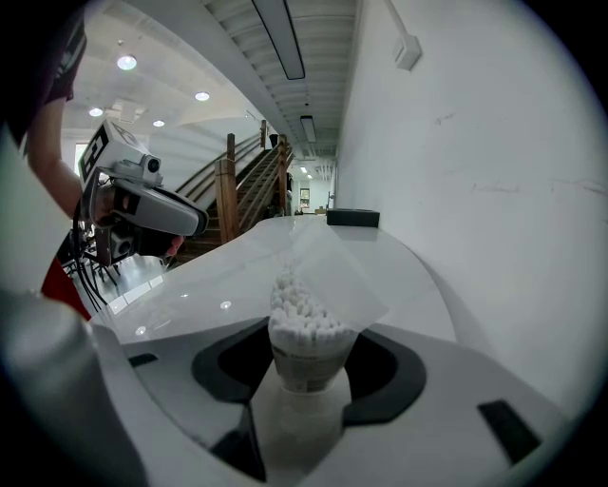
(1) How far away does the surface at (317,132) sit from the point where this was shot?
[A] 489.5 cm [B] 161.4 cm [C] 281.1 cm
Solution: [C] 281.1 cm
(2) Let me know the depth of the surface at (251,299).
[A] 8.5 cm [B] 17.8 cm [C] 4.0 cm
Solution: [B] 17.8 cm
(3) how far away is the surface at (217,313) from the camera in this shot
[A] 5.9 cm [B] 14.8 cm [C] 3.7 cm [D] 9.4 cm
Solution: [B] 14.8 cm
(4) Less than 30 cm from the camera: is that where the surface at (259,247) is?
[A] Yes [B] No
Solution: [B] No
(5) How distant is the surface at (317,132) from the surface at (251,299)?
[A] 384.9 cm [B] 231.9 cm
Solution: [A] 384.9 cm
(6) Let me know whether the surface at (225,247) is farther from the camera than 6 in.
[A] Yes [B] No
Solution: [A] Yes
